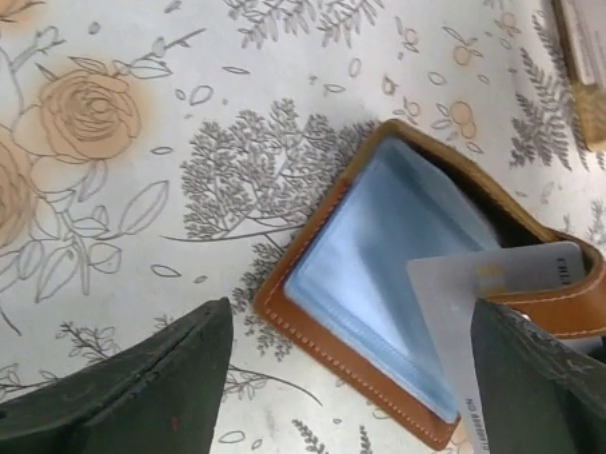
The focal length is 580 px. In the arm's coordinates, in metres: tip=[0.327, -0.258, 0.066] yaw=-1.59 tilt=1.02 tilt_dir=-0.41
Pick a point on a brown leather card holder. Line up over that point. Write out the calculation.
Brown leather card holder: at (582, 310)
Going straight down, the gripper lands at: (277, 304)
Gap right in the image ≈ 0.059 m
Gap up in the image ≈ 0.001 m
Image right, in the arm's axes = (cos(yaw), sin(yaw)) = (cos(-1.59), sin(-1.59)) = (-0.019, -1.000)
Image up, in the arm's axes = (-sin(yaw), cos(yaw)) = (1.000, -0.019)
Move = gap right * image right + gap up * image up = 0.059 * (-0.019, -1.000) + 0.001 * (1.000, -0.019) = (0.000, -0.059) m
Target = tip + move = (0.327, -0.258) + (0.000, -0.059) = (0.327, -0.317) m
Length of the move = sqrt(0.000^2 + (-0.059)^2) = 0.059 m
Already lined up (within 0.02 m)? 0.059 >= 0.02, so no
